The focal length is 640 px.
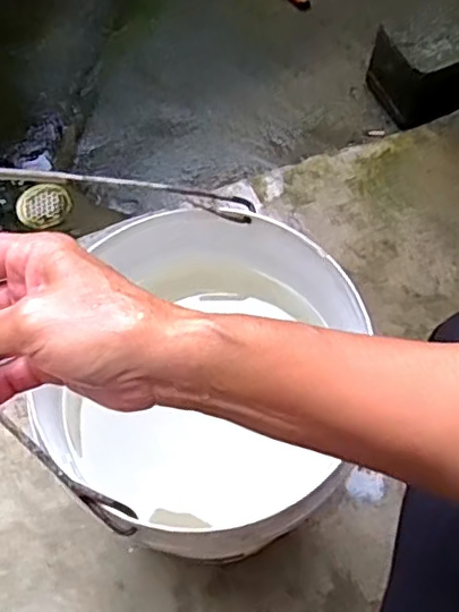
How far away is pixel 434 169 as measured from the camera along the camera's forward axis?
1.107m

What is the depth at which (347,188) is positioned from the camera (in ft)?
3.569

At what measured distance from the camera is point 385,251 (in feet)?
3.395

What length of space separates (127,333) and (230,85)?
130.6 centimetres

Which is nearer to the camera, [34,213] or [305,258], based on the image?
[305,258]

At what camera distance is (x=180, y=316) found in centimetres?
26.8

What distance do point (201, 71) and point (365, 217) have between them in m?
0.642

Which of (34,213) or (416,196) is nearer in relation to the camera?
(416,196)

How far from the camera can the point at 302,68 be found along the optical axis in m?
1.461

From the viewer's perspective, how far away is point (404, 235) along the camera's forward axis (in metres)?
1.052

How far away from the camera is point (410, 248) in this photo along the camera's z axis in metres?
1.037

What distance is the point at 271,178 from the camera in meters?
1.103

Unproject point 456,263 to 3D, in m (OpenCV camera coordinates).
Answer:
(0.355, -0.067, 1.023)

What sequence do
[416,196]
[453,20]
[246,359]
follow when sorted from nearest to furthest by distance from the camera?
[246,359] → [416,196] → [453,20]

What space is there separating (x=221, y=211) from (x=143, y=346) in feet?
1.273

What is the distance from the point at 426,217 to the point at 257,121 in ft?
1.642

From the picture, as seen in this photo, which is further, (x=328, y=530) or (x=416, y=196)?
(x=416, y=196)

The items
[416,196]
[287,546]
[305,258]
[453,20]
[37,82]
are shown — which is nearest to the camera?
[305,258]

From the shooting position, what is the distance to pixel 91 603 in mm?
792

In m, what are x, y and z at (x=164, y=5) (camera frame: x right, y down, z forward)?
(-0.163, -0.757, 1.624)

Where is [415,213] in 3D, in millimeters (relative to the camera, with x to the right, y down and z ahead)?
(304, -152, 1069)

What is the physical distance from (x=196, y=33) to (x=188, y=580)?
1249 millimetres

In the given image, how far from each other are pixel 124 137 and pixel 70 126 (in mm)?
129
